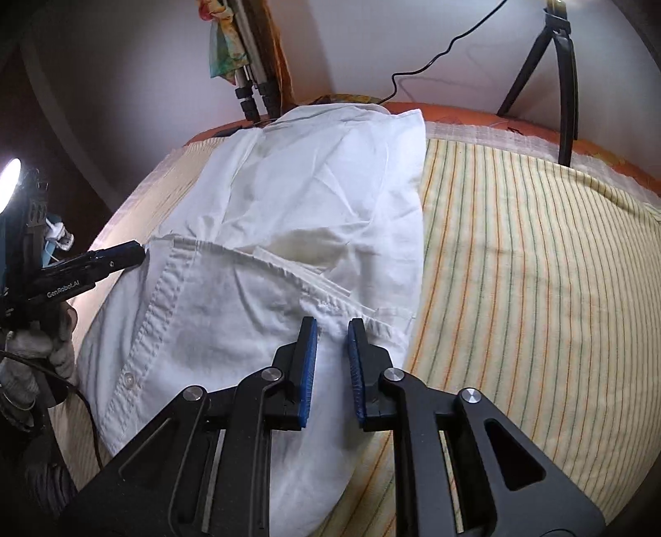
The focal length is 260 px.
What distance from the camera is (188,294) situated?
14.2 cm

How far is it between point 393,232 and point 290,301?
67 millimetres

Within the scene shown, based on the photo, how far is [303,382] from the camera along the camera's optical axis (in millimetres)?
74

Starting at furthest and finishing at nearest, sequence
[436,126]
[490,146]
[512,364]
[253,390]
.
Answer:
[436,126], [490,146], [512,364], [253,390]

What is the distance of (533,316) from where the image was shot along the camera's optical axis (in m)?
0.108

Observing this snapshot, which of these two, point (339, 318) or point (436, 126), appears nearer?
point (339, 318)

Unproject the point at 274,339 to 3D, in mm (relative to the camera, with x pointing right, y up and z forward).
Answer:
(-27, -34, 117)

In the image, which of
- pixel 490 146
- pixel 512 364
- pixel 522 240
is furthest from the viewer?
pixel 490 146

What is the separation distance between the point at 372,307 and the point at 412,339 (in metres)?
0.030

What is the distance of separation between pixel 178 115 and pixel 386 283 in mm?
662

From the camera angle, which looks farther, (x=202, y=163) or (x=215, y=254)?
(x=202, y=163)

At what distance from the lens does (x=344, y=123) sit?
0.245m

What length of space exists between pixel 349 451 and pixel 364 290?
77 mm

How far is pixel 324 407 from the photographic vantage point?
101 millimetres

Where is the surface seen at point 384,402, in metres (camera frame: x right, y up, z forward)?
(0.016, -0.041, 0.069)

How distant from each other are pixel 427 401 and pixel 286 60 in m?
0.440

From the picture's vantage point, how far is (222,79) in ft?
1.167

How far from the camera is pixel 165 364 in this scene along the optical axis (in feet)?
0.399

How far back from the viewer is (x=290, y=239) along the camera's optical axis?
144mm

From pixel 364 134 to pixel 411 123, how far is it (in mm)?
48

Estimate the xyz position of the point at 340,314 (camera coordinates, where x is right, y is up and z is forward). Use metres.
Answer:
(0.005, -0.021, 0.115)

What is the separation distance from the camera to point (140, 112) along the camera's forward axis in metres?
0.493

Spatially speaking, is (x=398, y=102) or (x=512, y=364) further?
(x=398, y=102)
